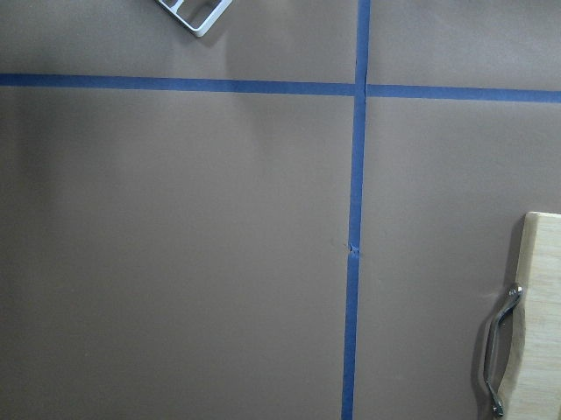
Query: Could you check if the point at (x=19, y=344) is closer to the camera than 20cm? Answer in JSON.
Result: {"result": false}
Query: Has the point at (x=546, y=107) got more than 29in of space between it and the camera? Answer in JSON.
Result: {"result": false}
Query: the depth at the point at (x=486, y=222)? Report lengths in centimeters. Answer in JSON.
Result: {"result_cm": 34.6}
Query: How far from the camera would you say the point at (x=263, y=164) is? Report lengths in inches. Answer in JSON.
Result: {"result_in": 13.4}
